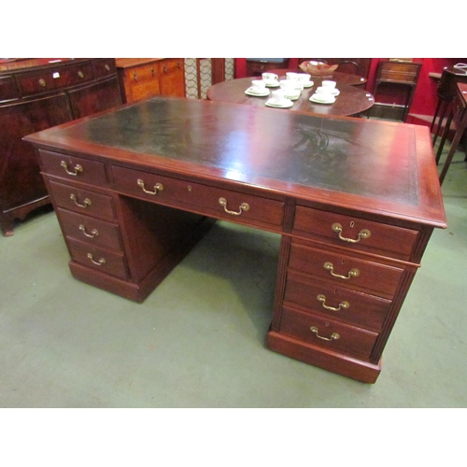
- Distance of the central desk drawer at pixel <200, 198> from the lens? Reply in plain English.
- It's about 1.56 m away.
- What length does the brass hardware at pixel <350, 240> have? Reply in plain English.
- It's 0.11 m long.
- Where along the depth axis is the teacup and saucer set at pixel <325, 92>, counting from the camera? Reply in plain English.
- 2.48 m.
- Compute the real length of the central desk drawer at pixel <200, 198>. Reply in plain English.
- Looks like 0.60 m.
